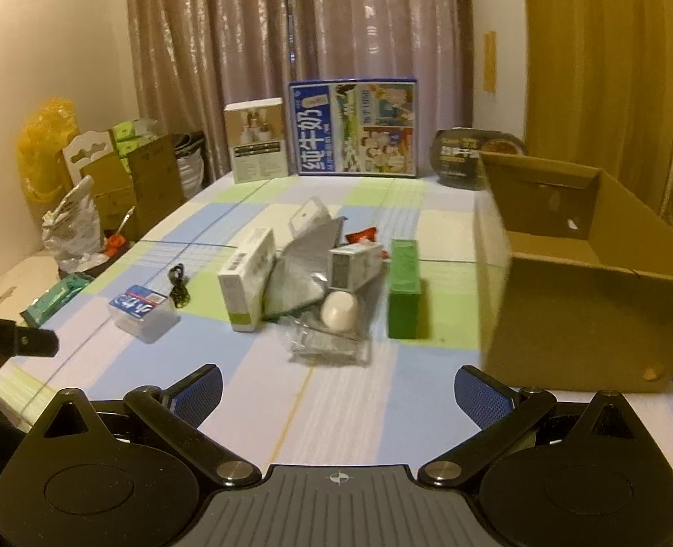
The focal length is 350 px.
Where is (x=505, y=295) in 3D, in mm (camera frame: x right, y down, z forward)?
(121, 15, 236)

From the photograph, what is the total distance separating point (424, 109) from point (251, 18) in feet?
3.145

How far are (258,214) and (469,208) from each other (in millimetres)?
395

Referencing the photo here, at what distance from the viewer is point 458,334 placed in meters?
0.346

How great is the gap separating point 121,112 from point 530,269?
89.93 inches

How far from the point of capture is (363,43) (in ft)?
4.597

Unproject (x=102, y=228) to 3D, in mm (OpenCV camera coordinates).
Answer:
(-945, -186, 1209)

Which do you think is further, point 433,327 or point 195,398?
point 433,327

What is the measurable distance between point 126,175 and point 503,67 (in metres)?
1.349

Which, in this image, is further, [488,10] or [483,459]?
[488,10]

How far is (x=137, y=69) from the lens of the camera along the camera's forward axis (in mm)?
1591

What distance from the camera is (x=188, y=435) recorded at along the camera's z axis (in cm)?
6.5

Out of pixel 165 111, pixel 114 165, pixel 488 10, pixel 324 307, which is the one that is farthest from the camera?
pixel 165 111

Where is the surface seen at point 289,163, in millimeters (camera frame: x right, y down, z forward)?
(-114, -264, 824)

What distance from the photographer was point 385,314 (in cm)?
38.4

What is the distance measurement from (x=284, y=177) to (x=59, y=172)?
3.973 ft

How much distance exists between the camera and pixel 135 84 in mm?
1652

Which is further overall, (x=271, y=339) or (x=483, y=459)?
(x=271, y=339)

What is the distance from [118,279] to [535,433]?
0.572m

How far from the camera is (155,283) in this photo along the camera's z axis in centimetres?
46.9

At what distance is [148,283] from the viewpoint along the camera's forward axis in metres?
0.470

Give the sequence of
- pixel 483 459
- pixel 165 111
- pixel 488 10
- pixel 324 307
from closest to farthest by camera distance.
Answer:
pixel 483 459 → pixel 324 307 → pixel 488 10 → pixel 165 111

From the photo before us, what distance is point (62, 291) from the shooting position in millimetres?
712
